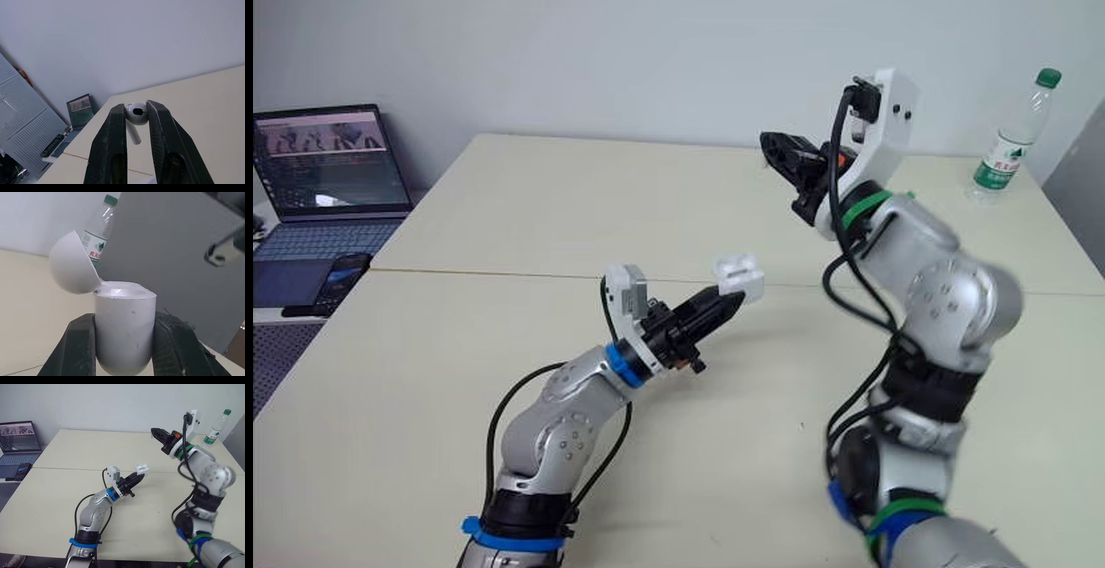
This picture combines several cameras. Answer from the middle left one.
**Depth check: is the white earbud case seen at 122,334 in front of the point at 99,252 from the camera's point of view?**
Yes.

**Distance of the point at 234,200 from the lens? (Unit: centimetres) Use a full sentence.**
The camera is separated from the point at 234,200 by 13.7 centimetres.

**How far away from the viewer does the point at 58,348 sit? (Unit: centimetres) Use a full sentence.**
The camera is separated from the point at 58,348 by 7.4 centimetres.

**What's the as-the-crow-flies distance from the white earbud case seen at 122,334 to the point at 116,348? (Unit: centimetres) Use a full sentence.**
The direct distance between the white earbud case seen at 122,334 and the point at 116,348 works out to 0.5 centimetres.

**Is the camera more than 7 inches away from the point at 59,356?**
No.

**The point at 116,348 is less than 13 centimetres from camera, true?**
Yes.

